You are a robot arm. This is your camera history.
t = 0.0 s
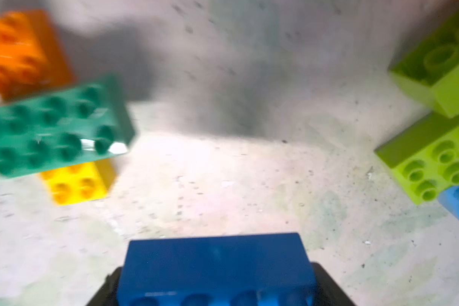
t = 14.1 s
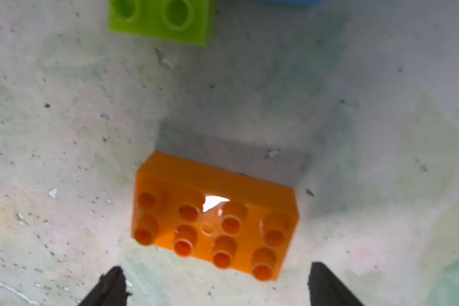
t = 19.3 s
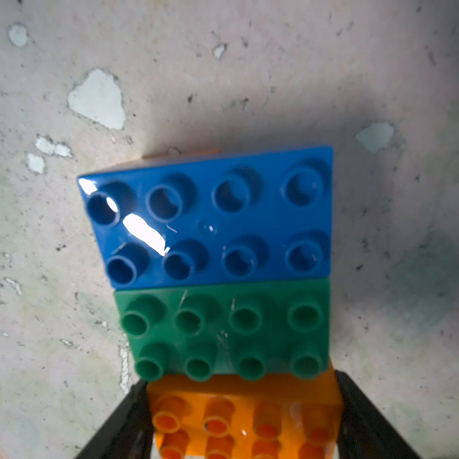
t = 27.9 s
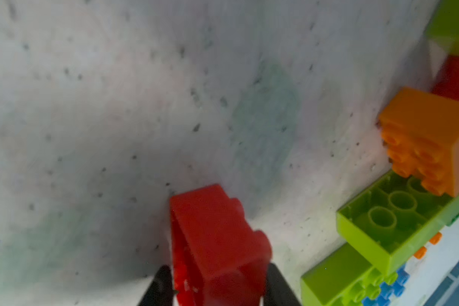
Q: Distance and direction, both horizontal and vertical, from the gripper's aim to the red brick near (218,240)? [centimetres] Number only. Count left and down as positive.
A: (-0.2, -2.7)
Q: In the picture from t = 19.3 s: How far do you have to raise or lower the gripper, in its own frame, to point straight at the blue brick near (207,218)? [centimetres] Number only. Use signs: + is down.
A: -6.2
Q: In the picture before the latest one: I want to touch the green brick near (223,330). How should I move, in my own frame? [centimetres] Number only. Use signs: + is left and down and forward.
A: (0.5, -3.1, -0.6)
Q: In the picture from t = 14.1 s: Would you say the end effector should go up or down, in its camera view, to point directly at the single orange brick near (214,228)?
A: up
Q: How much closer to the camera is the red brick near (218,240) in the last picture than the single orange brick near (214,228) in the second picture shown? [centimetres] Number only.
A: 2.6
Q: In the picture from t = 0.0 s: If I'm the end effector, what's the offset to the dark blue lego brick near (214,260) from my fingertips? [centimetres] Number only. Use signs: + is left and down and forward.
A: (0.0, -1.3, -0.4)
